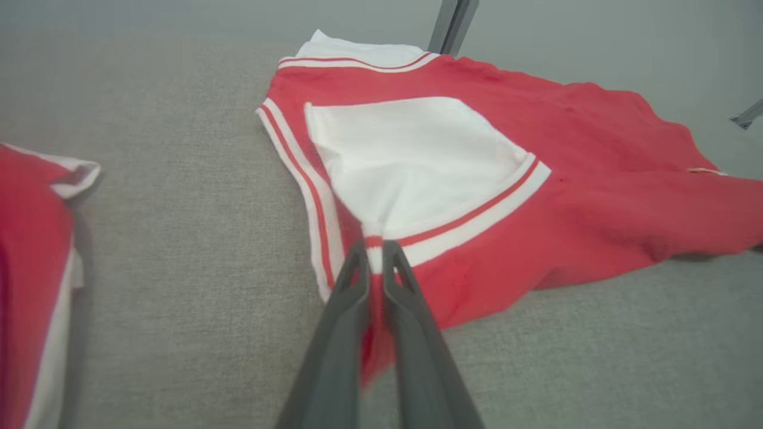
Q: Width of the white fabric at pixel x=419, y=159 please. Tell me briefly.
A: 126 millimetres wide.
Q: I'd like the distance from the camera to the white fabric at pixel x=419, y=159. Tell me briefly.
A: Close to 169 millimetres.
